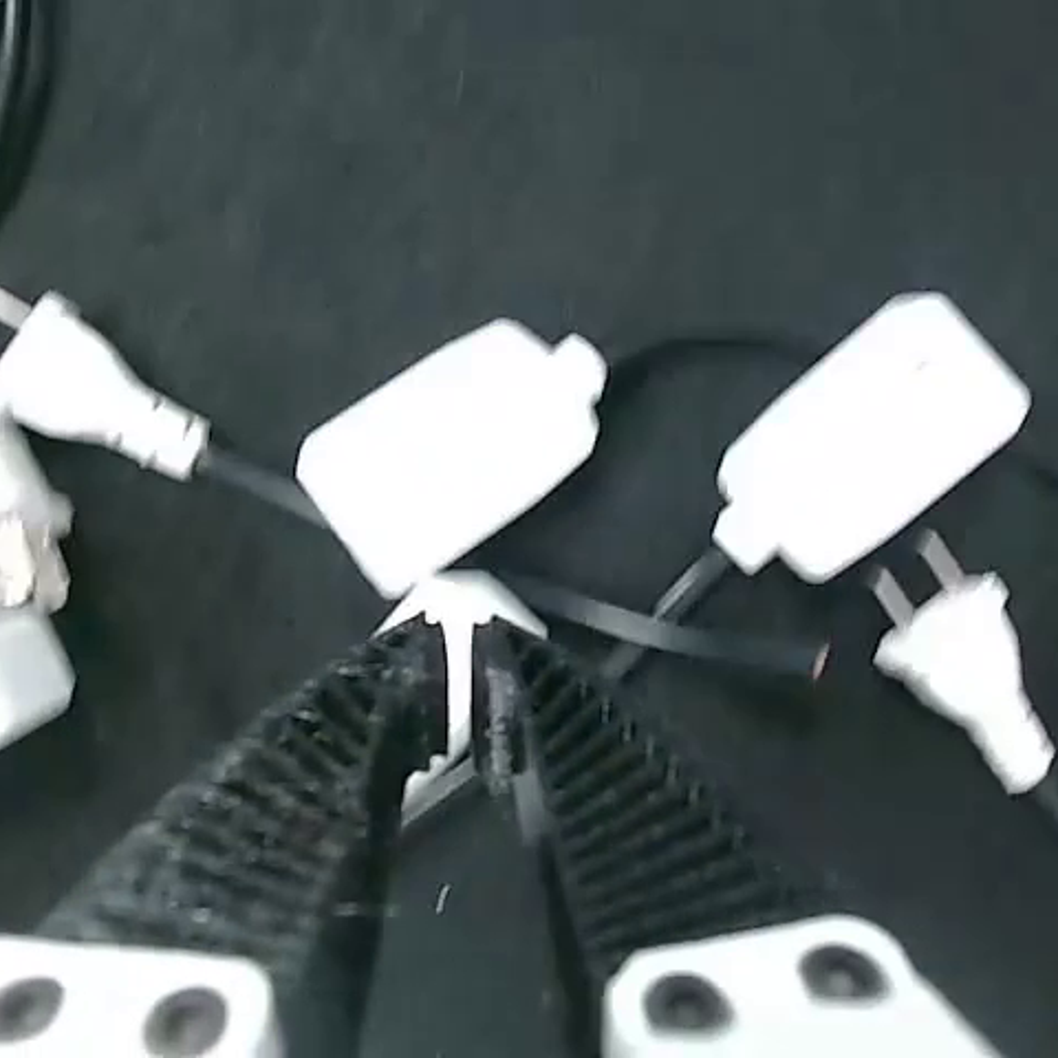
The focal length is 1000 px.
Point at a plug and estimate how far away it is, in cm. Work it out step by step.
Location: (964, 655)
Opposite edges: (928, 709), (1010, 620)
Size in the image = √((1010 - 928)² + (709 - 620)²) = 121 px
Physical size ≈ 2.4 cm
Distance = focal length · physical size / size in the image = 1000 · 2.4 / 121 = 19.8 cm
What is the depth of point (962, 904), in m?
0.198
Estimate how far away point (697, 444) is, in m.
0.200
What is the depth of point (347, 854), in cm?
9.1
